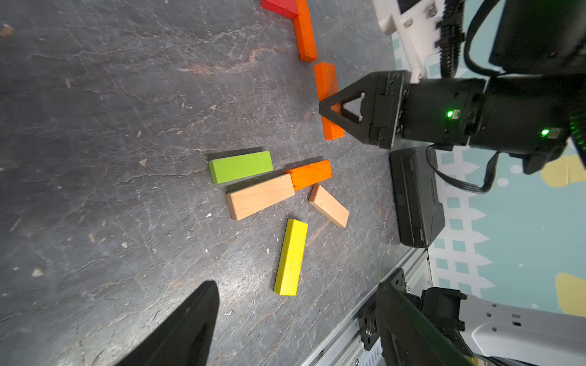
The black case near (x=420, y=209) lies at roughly 48.5 cm from the camera.
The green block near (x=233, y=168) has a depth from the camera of 22.8 cm.
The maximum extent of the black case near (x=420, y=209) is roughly 22.5 cm.
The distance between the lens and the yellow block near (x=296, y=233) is 28.1 cm.
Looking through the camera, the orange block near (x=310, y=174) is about 30.9 cm away.
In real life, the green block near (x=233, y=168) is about 7.6 cm long.
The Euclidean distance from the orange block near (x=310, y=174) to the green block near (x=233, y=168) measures 12.2 cm.
